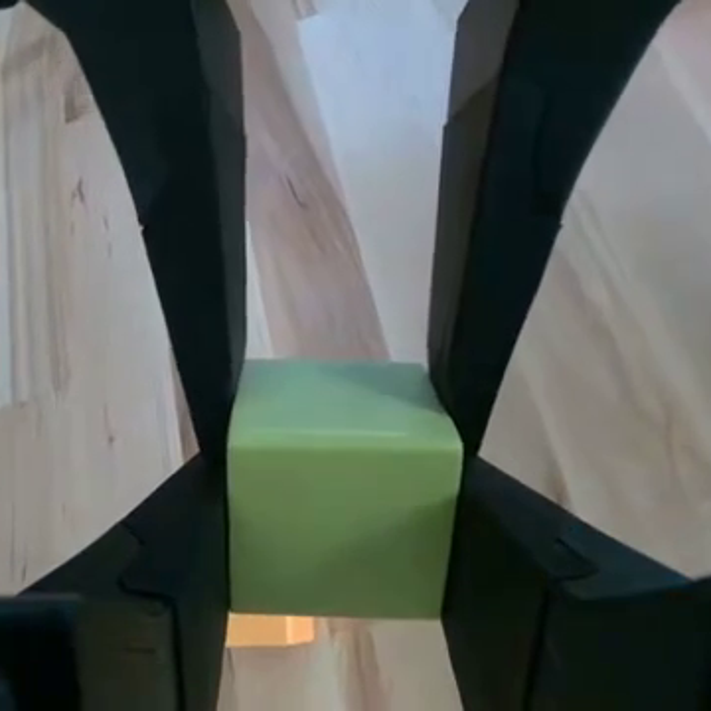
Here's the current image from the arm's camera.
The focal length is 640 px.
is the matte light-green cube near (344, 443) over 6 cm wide No
